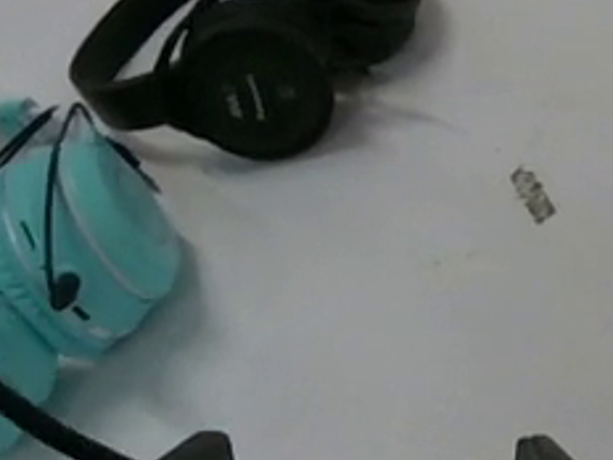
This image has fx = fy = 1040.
- How wide should I open the fingers to get around the light blue ear cup @ (x=112, y=239)? [mm]
- 73 mm
- Please tell me the depth of the light blue ear cup @ (x=112, y=239) as seen from the camera. [mm]
- 377 mm
- The headphones @ (x=241, y=80) is how far from the camera? [mm]
- 430 mm
